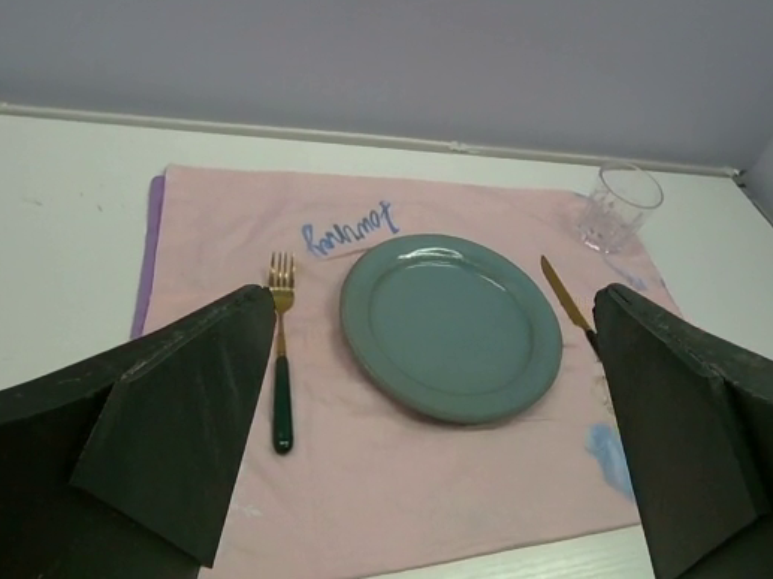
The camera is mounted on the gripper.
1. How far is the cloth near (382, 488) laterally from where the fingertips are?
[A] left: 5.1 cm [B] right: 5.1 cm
A
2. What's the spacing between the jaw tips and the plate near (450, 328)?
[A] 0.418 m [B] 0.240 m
A
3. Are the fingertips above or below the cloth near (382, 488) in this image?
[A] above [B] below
A
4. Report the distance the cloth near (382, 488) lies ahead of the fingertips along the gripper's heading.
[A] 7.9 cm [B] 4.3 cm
B
